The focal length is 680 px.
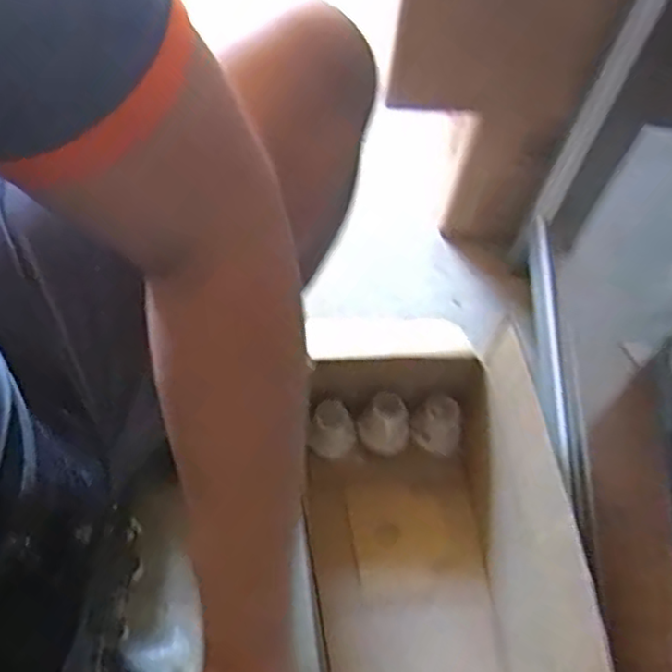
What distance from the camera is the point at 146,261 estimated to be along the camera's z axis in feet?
1.135

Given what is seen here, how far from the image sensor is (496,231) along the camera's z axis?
36.16 inches

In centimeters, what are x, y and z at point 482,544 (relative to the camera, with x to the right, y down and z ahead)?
(14.8, 21.4, 72.8)

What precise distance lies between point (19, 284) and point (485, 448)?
1.644ft

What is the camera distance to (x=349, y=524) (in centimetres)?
76.8

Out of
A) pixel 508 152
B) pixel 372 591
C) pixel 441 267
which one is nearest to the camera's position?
pixel 372 591

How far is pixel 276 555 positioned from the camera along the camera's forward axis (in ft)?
1.322

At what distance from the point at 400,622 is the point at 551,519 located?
201 mm

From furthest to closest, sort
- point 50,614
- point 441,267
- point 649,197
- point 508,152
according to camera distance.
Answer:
point 649,197, point 441,267, point 508,152, point 50,614

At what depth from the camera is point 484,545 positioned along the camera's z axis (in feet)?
2.381

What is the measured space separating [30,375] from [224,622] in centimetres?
18.3

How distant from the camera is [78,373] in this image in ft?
1.327

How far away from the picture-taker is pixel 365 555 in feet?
2.446

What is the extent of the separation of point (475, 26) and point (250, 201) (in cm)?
51.5

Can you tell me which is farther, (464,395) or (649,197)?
(649,197)

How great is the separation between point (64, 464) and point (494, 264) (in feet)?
2.272

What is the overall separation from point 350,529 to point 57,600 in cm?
42.7

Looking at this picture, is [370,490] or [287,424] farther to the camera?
[370,490]

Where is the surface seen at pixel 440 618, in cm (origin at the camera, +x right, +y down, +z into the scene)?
(10.0, 27.4, 68.9)

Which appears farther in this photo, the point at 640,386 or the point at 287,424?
the point at 640,386

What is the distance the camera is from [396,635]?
2.228ft

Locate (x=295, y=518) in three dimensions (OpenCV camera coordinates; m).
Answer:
(-0.024, 0.106, 0.401)

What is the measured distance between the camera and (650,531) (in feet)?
2.133
